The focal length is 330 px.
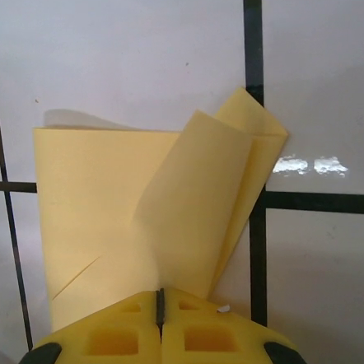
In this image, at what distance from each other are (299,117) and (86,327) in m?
0.063

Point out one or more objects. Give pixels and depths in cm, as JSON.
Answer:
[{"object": "paper", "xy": [96, 201], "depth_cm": 9.9}]

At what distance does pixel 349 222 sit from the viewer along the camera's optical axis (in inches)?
2.71

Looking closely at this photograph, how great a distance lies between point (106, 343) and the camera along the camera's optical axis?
69mm

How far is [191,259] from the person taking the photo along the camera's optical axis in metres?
0.087

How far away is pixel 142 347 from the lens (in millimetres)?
61

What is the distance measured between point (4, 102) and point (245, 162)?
0.094 m

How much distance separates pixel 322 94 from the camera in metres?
0.067

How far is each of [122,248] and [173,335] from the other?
0.037 m

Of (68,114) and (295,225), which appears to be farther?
(68,114)

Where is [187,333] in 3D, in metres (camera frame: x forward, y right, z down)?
(0.069, 0.001, 0.032)

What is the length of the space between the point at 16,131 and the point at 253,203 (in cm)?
9.0

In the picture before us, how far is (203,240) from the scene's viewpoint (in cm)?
8.4

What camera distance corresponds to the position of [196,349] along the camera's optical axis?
71mm

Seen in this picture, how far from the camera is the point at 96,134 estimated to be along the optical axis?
3.69 inches

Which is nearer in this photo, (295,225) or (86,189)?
(295,225)

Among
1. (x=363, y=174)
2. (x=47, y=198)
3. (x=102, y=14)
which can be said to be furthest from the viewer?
(x=47, y=198)

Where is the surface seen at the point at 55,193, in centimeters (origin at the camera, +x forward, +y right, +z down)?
(10.8, -4.3, 0.4)
